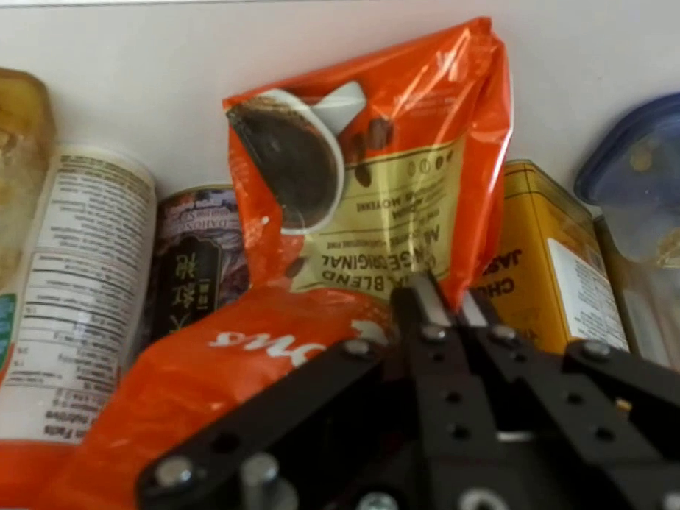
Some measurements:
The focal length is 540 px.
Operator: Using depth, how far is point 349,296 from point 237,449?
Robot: 86 mm
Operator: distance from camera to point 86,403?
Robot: 193 mm
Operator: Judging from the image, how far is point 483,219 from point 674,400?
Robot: 68 mm
